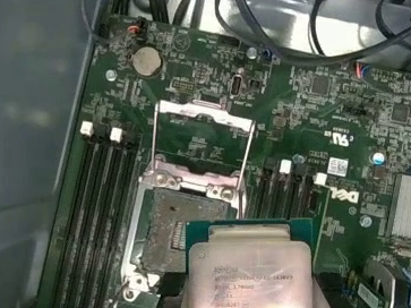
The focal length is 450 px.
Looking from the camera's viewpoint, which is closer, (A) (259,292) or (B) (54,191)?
(A) (259,292)

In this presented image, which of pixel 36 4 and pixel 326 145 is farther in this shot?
pixel 326 145

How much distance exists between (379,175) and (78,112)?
0.215m

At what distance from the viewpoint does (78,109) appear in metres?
0.321

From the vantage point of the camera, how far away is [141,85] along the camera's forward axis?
0.318m

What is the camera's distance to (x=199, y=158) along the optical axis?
0.316 meters

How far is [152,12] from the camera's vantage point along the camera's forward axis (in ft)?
1.073

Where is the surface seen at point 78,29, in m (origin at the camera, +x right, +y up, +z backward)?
(-0.083, 0.082, -0.291)

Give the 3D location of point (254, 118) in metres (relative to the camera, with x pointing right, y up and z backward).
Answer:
(0.034, 0.025, -0.313)

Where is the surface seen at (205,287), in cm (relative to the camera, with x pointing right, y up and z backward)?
(0.0, -4.5, -15.9)

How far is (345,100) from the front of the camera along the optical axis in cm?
30.9

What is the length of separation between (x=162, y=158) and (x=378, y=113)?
153 mm

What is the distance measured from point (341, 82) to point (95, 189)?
186 millimetres

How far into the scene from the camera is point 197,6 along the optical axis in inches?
12.99

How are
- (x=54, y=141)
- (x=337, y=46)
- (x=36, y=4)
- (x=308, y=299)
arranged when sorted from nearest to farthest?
(x=308, y=299) < (x=36, y=4) < (x=54, y=141) < (x=337, y=46)

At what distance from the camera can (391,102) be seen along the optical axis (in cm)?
30.7

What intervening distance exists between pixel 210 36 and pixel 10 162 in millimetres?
155

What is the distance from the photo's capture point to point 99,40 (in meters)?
0.300

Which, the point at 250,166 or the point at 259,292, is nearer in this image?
the point at 259,292

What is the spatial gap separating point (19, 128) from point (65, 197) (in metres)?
0.089

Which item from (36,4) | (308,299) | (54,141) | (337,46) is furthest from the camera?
(337,46)

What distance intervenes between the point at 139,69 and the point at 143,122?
37 mm

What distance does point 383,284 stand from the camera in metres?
0.254
